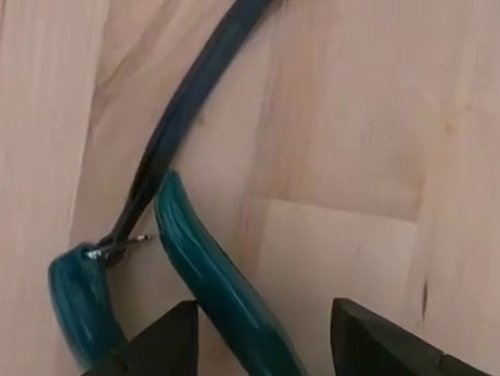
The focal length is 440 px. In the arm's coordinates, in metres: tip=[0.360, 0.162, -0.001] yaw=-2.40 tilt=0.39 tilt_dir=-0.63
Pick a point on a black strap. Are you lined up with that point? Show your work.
Black strap: pixel (234, 34)
Spot straight below the gripper: (267, 317)
Error right in the picture ≈ -0.008 m
Error up in the picture ≈ 0.074 m
Picture right, in the arm's axes = (cos(yaw), sin(yaw)) = (cos(-2.40), sin(-2.40)) = (-0.737, -0.675)
Picture up, in the arm's axes = (-sin(yaw), cos(yaw)) = (0.675, -0.737)
Move = error right * picture right + error up * picture up = -0.008 * (-0.737, -0.675) + 0.074 * (0.675, -0.737) = (0.056, -0.049) m
Goal = tip + move = (0.360, 0.162) + (0.056, -0.049) = (0.416, 0.113) m
Distance to move = sqrt(0.056^2 + (-0.049)^2) = 0.074 m
Lined up (within 0.02 m)? 0.074 >= 0.02, so no
